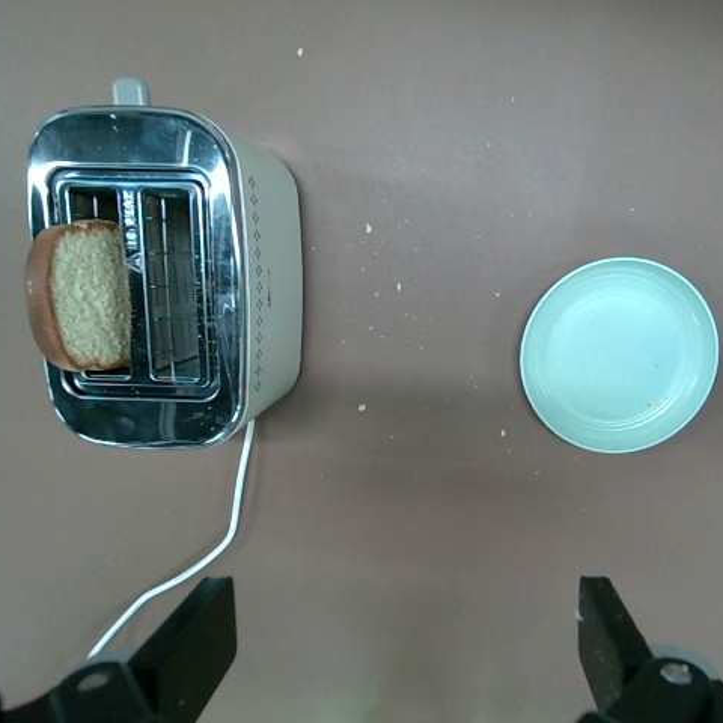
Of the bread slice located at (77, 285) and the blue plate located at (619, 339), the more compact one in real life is the bread slice.
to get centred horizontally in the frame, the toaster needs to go right.
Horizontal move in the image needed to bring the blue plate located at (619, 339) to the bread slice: left.
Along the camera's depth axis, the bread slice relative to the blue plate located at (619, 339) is closer.
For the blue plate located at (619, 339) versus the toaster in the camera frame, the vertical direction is down.
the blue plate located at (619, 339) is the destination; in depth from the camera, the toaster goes farther
